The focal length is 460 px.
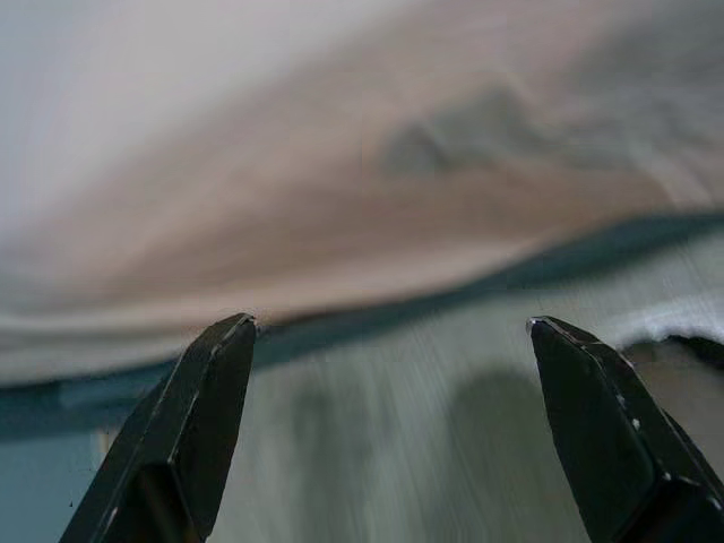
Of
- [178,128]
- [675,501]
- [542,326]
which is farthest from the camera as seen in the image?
[178,128]

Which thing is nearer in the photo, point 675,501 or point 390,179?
point 675,501

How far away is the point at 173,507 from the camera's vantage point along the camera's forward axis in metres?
0.070

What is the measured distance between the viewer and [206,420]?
0.078 metres

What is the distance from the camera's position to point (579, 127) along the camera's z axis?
187 mm

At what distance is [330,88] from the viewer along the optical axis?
0.157 metres

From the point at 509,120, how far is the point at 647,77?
0.166 feet

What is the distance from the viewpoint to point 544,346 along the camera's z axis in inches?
4.14

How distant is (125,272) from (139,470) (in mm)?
194

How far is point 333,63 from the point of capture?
15.1 cm

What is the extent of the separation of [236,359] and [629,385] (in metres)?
0.073

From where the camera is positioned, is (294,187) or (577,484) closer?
(577,484)

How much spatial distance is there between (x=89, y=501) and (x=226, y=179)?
145 mm

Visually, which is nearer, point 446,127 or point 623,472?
point 623,472

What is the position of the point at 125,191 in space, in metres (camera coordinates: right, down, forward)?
(-0.100, -0.032, 0.190)

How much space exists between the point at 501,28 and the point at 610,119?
71 millimetres

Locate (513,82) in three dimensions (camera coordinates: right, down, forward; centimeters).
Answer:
(5.2, -6.6, 16.2)

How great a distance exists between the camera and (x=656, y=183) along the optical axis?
0.232 m

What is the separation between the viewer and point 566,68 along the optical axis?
0.523 ft

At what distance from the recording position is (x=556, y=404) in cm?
9.7

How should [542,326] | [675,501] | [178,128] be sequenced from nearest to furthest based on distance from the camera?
[675,501] < [542,326] < [178,128]

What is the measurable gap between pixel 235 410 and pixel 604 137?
18.4cm

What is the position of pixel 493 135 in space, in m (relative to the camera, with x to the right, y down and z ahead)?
(0.051, -0.054, 0.184)
